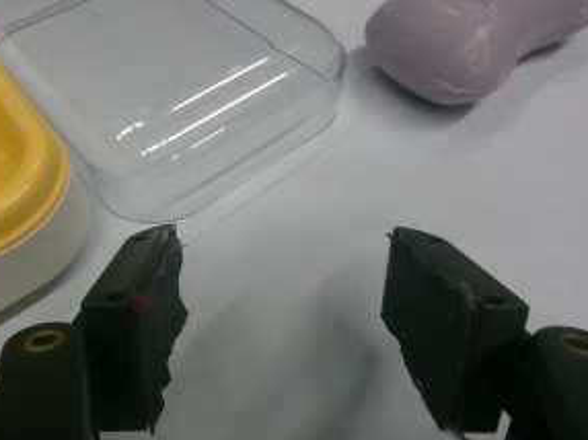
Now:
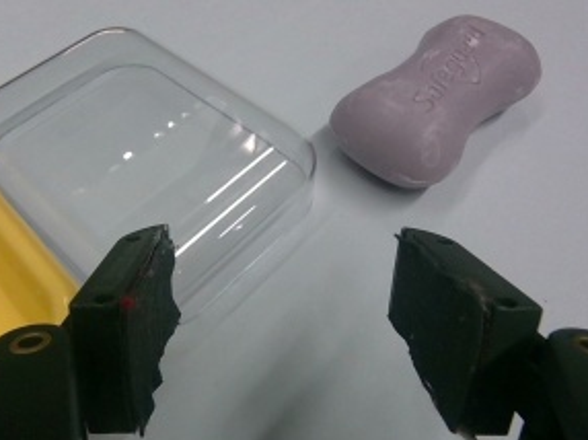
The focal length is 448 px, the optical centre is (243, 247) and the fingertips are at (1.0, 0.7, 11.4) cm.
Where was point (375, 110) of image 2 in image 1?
[418, 8]
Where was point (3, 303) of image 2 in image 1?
out of view
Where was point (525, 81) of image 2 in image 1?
out of view
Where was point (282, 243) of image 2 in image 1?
[299, 150]
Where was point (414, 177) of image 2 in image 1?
[456, 85]
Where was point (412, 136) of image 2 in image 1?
[459, 35]
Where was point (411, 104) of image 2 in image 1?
[461, 4]
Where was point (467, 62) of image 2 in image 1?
out of view
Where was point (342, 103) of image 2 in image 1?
[383, 7]
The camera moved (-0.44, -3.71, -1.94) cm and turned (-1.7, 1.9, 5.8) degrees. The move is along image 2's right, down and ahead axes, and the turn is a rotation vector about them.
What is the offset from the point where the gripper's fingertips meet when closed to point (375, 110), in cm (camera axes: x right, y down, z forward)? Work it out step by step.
Match in image 1: (418, 8)
Lens distortion: small
Corrected for the turn = (418, 8) rotated by (1.7, -1.9, -5.8) degrees = (378, -22)
Parallax in y = -22 − 110 = -132 px
Pixels from centre = -22 − 247 = -269 px
Depth = (focal length × move down − pixels from centre × move ahead) ÷ parallax = (448 × (-3.71) − (-269) × (-1.94)) ÷ (-132) = (-1662.08 − 521.86) ÷ (-132) = -2183.94 ÷ (-132) = 16.5 cm
Right of the camera = (x − centre x) × depth ÷ focal length = (375 − 243) × 16.5 ÷ 448 = 4.9 cm
Down from the camera = (y − centre y) × depth ÷ focal length = (110 − 247) × 16.5 ÷ 448 = -5.0 cm
From the fingertips = (right, down, depth) − fingertips = (4.9, -5.0, 16.5) − (1.0, 0.7, 11.4) = (3.9, -5.7, 5.1) cm
If I closed now, would that point be between the fingertips? no
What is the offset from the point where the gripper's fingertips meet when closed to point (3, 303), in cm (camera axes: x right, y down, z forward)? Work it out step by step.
Match in image 1: out of view, so can't triangulate
Estimated depth ≈ 15.5 cm
Right of the camera = (x − centre x) × depth ÷ focal length = (3 − 243) × 15.5 ÷ 448 = -8.3 cm
Down from the camera = (y − centre y) × depth ÷ focal length = (303 − 247) × 15.5 ÷ 448 = 1.9 cm
From the fingertips = (right, down, depth) − fingertips = (-8.3, 1.9, 15.5) − (1.0, 0.7, 11.4) = (-9.3, 1.2, 4.1) cm
If I closed now, would that point be between the fingertips? no
